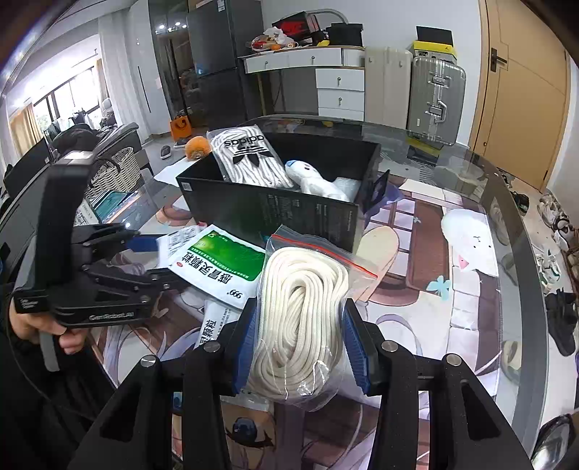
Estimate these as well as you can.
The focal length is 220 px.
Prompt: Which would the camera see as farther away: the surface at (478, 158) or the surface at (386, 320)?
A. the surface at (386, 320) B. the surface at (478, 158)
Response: B.

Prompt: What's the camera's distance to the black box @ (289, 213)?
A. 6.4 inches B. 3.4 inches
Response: A.

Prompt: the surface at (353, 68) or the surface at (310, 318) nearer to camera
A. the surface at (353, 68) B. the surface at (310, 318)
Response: B.

